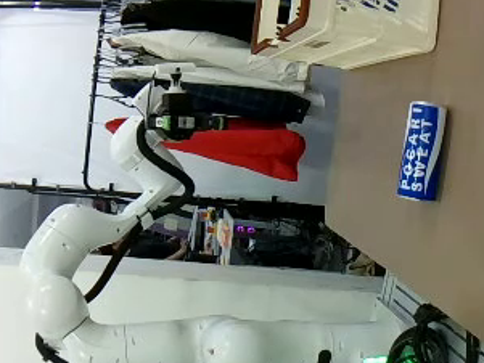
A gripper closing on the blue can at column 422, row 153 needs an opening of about 53 mm.
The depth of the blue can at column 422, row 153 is 747 mm.
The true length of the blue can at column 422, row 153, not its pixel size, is 132 mm.
